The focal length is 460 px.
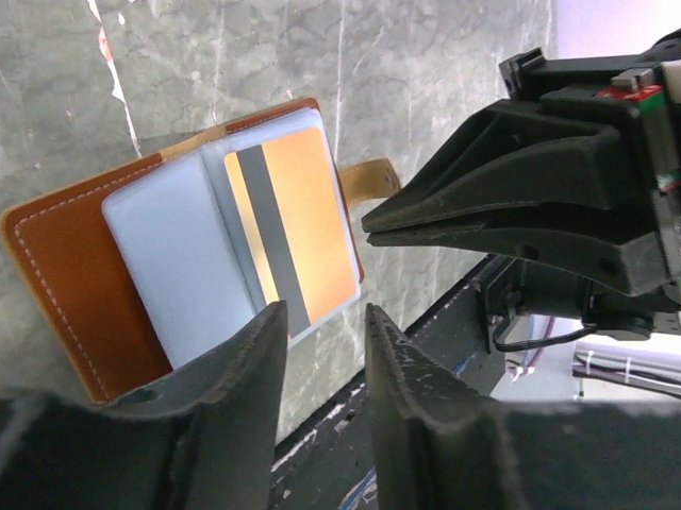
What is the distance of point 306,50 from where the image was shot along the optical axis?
0.753ft

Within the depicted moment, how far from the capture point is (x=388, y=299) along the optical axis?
0.301 meters

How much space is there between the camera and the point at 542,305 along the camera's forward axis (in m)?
0.452

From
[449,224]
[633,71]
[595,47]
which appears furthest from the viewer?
[595,47]

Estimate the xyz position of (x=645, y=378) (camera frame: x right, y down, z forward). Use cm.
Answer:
(46.3, 18.8, 68.5)

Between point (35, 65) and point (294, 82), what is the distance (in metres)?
0.114

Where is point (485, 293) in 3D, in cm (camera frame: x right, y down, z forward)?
(12.8, 3.4, 40.5)

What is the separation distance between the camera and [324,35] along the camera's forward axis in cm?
23.9

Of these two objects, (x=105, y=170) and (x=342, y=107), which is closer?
(x=105, y=170)

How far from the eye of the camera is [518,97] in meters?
0.197

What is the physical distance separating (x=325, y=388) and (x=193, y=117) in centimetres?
15.6

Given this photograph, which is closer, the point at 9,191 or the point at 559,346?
the point at 9,191

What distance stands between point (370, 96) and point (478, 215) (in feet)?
0.405

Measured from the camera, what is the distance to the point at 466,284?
39.7 cm

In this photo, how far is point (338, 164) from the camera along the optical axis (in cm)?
25.4

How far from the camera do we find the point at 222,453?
0.064 metres

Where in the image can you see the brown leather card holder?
[70, 276]

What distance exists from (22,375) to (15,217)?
50 mm
